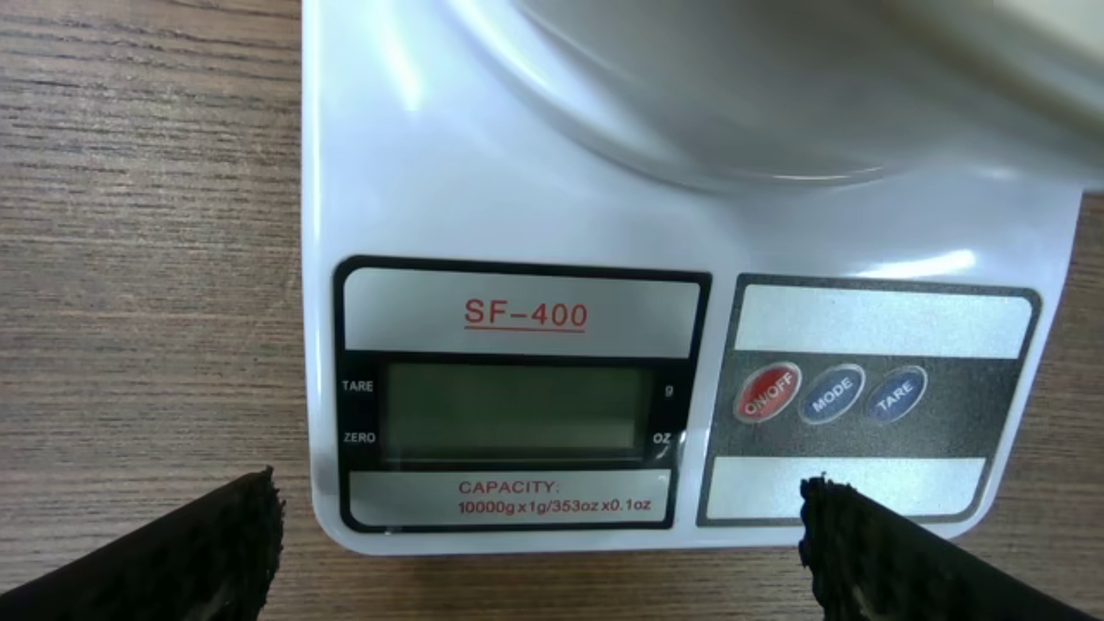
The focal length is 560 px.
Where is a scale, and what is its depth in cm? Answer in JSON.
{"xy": [516, 190], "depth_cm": 9.7}
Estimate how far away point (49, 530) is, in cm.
11.8
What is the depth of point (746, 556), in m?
0.143
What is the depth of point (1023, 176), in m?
0.111
